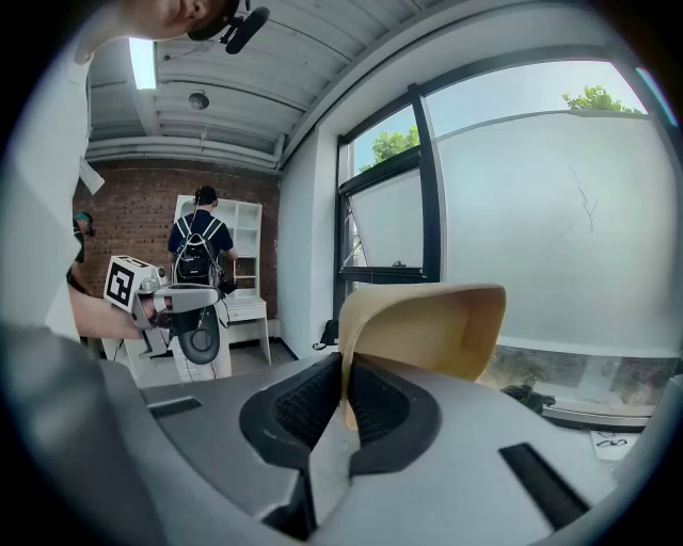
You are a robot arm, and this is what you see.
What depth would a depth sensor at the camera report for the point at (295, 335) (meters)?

Approx. 1.71 m

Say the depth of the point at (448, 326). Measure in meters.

Approx. 0.15 m

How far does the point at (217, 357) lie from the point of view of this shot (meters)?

Approx. 1.03 m

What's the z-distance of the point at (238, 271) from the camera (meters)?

Approx. 1.83 m

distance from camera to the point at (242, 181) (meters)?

Approx. 1.81 m

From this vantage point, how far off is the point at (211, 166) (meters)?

Approx. 1.51 m

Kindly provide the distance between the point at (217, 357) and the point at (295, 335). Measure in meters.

Approx. 0.84 m

